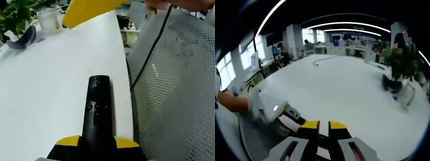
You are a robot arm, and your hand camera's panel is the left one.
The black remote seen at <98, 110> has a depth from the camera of 12.2 centimeters.
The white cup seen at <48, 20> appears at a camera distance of 37.4 centimeters.
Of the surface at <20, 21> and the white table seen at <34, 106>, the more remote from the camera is the surface at <20, 21>.
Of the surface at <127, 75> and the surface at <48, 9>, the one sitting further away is the surface at <48, 9>.
